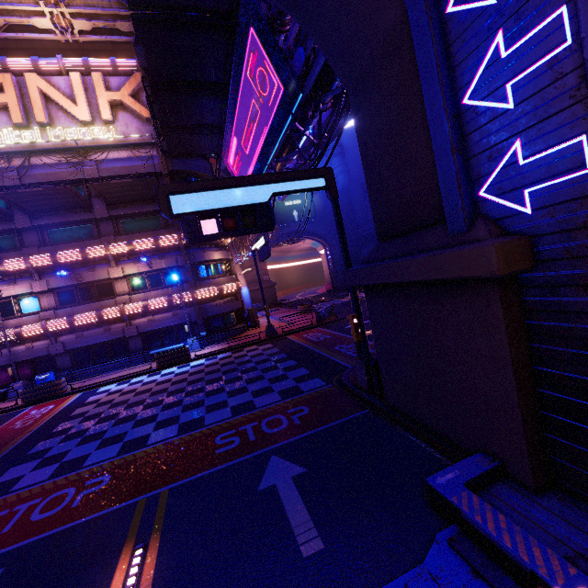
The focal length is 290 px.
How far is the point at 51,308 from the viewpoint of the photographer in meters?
22.0

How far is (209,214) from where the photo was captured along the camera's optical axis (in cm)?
808

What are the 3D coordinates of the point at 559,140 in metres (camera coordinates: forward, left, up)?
(3.62, -3.26, 1.89)

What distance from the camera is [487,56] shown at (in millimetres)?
4168

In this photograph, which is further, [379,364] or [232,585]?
[379,364]

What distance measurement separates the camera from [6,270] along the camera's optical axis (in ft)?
66.7

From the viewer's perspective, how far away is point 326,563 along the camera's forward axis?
4367 millimetres

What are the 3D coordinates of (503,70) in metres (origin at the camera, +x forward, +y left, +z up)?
(4.03, -2.87, 3.07)

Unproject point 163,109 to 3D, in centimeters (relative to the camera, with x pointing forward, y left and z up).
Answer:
(1786, 790, 1119)

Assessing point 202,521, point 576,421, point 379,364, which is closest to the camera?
point 576,421

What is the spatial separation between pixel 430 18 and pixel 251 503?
915cm

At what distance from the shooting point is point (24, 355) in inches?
831

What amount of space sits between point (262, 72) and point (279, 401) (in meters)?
13.5

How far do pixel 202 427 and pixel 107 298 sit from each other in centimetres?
1815

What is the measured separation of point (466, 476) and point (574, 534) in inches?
51.7

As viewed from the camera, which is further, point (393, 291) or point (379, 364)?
point (379, 364)

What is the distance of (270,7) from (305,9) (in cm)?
597

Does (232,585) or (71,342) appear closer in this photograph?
(232,585)

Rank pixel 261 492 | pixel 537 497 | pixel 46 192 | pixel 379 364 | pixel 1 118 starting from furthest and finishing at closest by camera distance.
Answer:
pixel 1 118 > pixel 46 192 > pixel 379 364 > pixel 261 492 > pixel 537 497

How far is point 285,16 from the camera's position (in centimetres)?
1162

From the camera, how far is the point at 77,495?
294 inches

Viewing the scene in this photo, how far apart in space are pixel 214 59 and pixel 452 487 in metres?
19.2

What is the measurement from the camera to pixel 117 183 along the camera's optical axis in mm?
19500
